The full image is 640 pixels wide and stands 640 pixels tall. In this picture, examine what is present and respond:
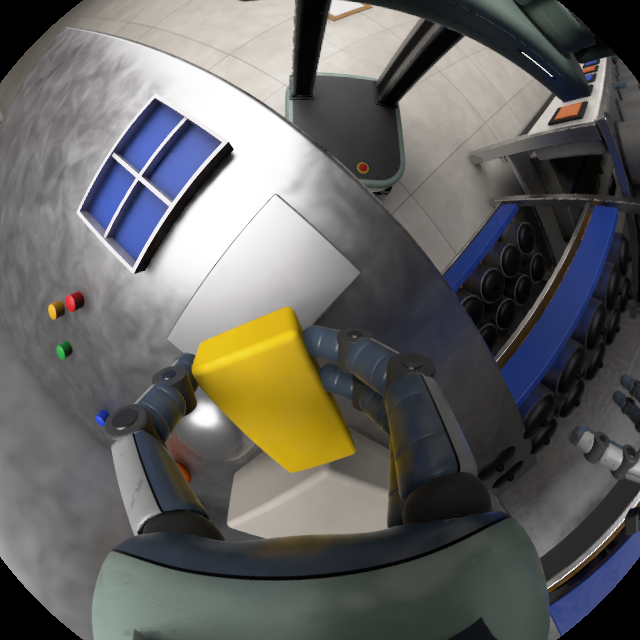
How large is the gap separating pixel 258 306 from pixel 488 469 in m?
0.76

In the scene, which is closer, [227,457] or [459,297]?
[227,457]

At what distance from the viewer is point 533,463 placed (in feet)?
2.03

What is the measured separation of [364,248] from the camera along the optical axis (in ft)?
0.86

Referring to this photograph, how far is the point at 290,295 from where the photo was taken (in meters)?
0.26

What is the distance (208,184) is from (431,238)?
48.43 inches

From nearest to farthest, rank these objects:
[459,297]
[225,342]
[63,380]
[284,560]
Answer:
[284,560] → [225,342] → [63,380] → [459,297]

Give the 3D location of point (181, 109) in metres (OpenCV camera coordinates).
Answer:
(-0.152, -0.232, 0.159)

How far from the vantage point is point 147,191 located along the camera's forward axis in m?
0.20

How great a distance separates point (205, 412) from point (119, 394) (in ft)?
0.72

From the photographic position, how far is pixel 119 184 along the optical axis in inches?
7.45

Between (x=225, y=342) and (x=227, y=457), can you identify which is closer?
(x=225, y=342)

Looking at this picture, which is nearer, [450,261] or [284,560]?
[284,560]

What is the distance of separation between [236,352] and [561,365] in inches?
33.49

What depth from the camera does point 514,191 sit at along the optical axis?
3.593 ft

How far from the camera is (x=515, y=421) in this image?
0.44m

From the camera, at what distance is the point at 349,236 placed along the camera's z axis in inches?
10.12

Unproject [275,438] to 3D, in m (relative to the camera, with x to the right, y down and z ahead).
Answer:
(-0.028, 0.076, 0.139)

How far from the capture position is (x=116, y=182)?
18.7 centimetres

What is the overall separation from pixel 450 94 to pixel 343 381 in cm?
179.5

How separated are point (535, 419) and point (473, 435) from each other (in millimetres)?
286

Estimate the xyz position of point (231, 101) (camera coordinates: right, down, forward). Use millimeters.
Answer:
(-104, -256, 184)

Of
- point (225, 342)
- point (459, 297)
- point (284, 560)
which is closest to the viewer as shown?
point (284, 560)
